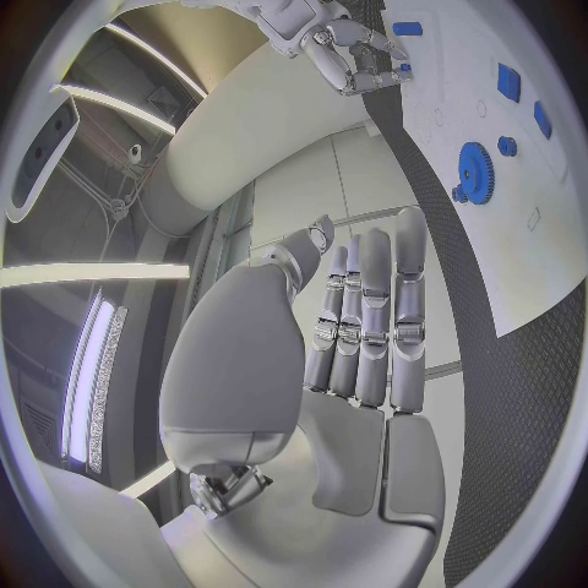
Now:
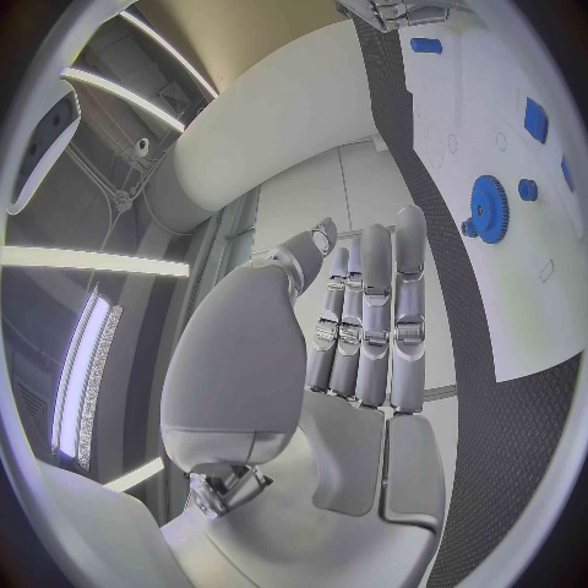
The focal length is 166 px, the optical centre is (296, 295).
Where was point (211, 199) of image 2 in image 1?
[206, 198]
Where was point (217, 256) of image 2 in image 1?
[216, 255]
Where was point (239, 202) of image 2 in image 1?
[234, 199]
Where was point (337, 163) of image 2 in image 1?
[331, 152]
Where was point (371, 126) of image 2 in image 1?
[363, 112]
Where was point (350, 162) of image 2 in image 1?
[344, 150]
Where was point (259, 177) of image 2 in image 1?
[253, 172]
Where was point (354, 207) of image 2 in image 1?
[350, 194]
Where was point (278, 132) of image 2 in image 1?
[270, 126]
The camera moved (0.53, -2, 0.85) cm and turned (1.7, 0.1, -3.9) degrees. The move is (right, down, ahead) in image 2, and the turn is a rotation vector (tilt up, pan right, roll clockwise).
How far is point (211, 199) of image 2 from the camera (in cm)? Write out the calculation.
Match in image 1: (206, 198)
Lens distortion: too large to triangulate
Estimated depth ≈ 130.9 cm
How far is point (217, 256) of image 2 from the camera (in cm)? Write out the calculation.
Match in image 1: (216, 255)
Lens distortion: too large to triangulate
Estimated depth ≈ 186.8 cm
